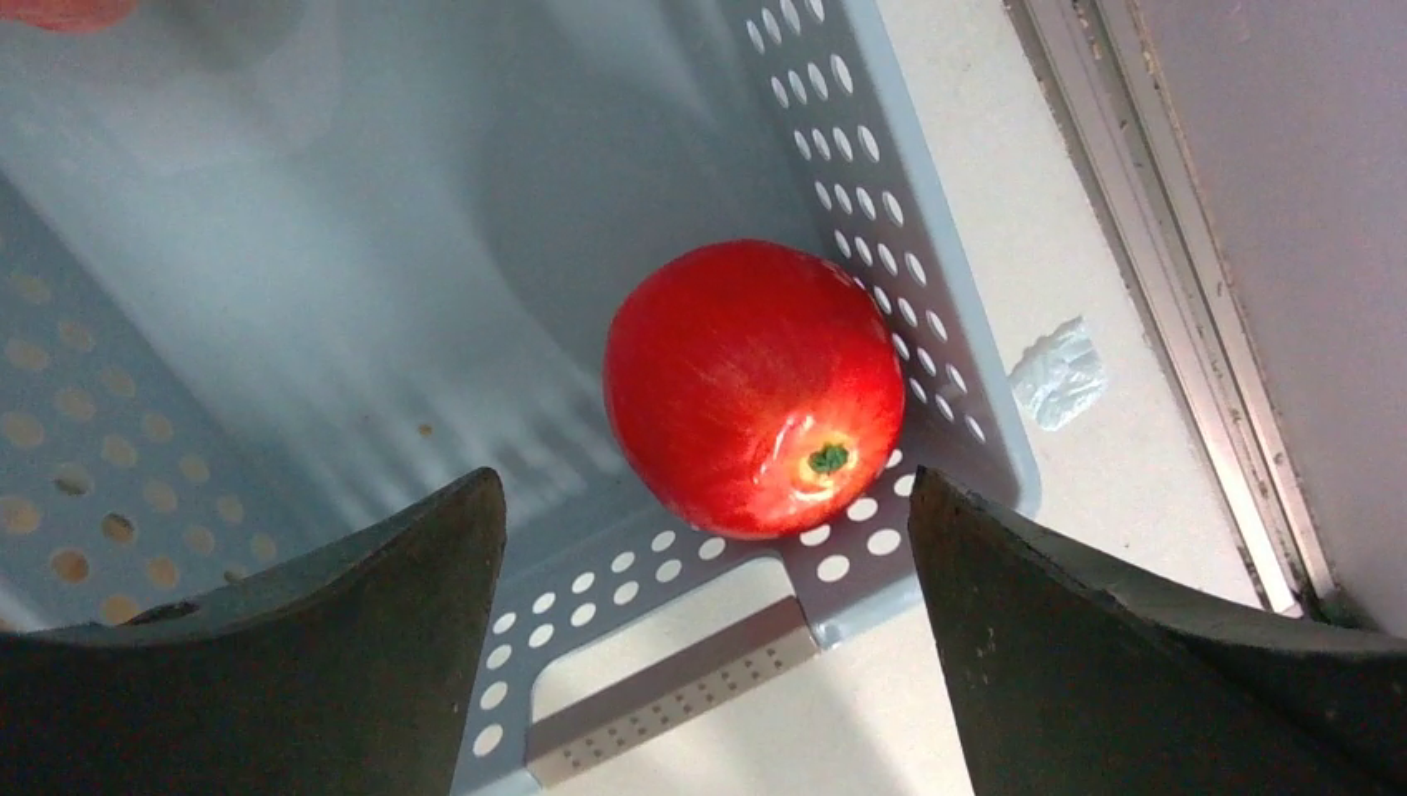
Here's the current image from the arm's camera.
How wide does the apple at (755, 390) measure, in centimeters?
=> About 8 centimeters.
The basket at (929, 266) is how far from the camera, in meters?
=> The camera is 0.15 meters from the basket at (929, 266).
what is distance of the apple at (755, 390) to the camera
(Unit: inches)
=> It's about 7 inches away.
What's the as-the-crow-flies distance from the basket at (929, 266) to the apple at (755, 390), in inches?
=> Estimated: 2 inches.
